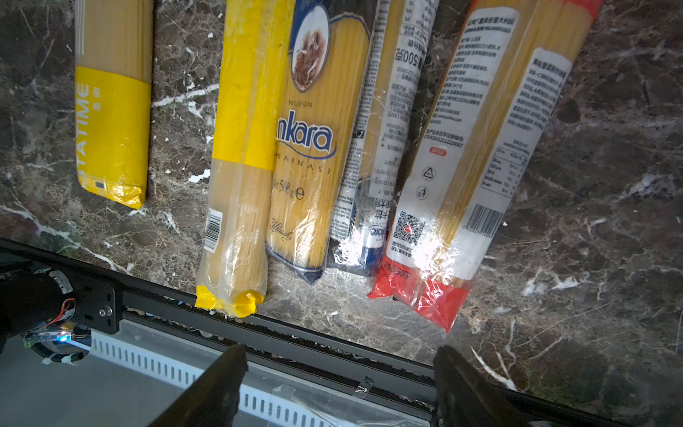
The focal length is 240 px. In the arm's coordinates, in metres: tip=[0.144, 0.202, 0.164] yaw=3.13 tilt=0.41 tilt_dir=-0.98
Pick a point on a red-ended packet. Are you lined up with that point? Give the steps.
Red-ended packet: at (508, 70)
Going straight down, the gripper lands at: (368, 261)
Offset right in the picture ~ 0.097 m
Offset up in the picture ~ 0.138 m
Picture right, in the arm's axes = (cos(yaw), sin(yaw)) = (cos(3.13), sin(3.13)) = (-1.000, 0.012)
Picture up, in the arm's axes = (-sin(yaw), cos(yaw)) = (-0.012, -1.000)
Move = offset right * picture right + offset up * picture up = 0.097 * (-1.000, 0.012) + 0.138 * (-0.012, -1.000) = (-0.099, -0.137) m
New position = tip + move = (0.144, 0.202) + (-0.099, -0.137) = (0.045, 0.065) m
Length of the move = sqrt((-0.099)**2 + (-0.137)**2) = 0.169 m
Lined up (within 0.02 m)? 0.169 >= 0.02, so no
